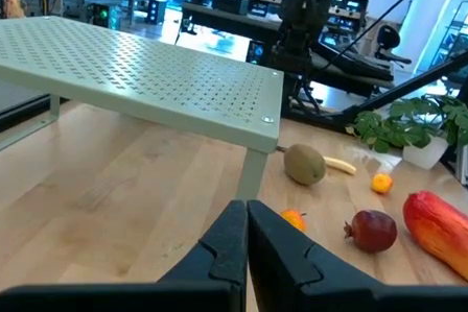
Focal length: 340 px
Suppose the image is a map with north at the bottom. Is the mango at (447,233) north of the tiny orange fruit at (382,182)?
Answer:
Yes
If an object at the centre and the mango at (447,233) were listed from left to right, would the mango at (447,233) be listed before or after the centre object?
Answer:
After
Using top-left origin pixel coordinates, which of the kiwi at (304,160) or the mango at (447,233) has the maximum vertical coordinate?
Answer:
The mango
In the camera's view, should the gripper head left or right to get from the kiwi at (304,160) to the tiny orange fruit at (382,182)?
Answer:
Right
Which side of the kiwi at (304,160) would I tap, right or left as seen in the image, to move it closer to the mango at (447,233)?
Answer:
Left
